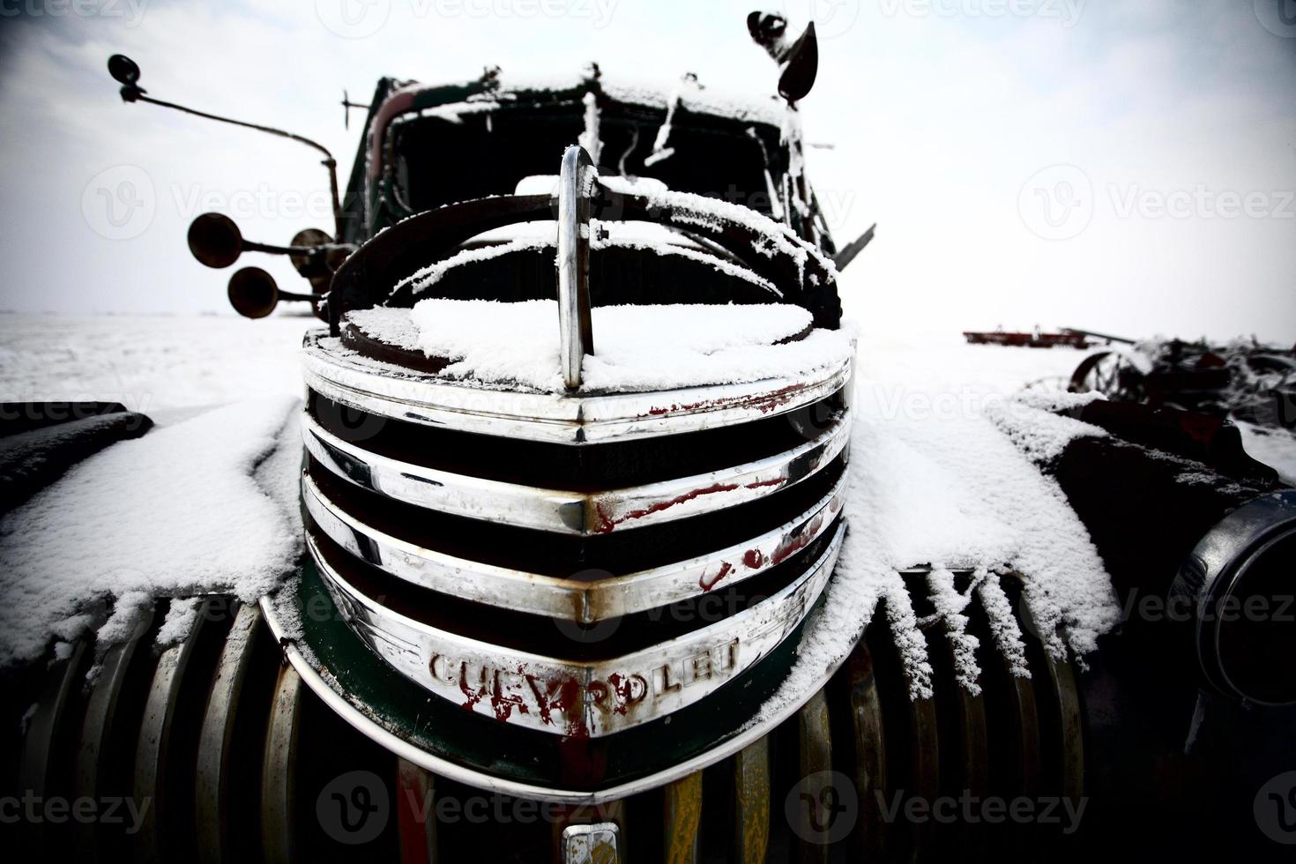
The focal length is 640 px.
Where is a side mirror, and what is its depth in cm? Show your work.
Location: (800, 68)
Edge pixels: (789, 101), (813, 22)
Size in pixels = sqrt((813 - 789)**2 + (101 - 22)**2) = 83 px
Physical size ~ 14.2 cm
Depth = focal length * physical size / size in pixels = 640 * 14.2 / 83 = 109.5 cm
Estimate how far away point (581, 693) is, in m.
0.602
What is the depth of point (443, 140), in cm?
139.1
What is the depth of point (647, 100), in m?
1.368
